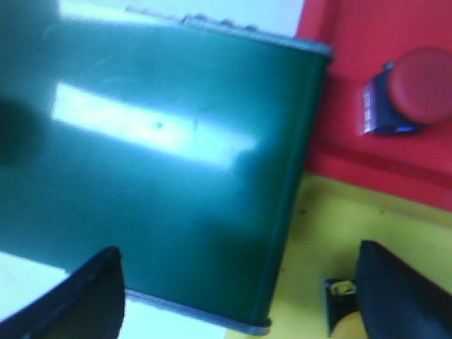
With x right, y down, z forward as the camera axes, give the position of the red button relative to the gripper's fingertips in centimetres.
(8.9, -7.4, 7.4)
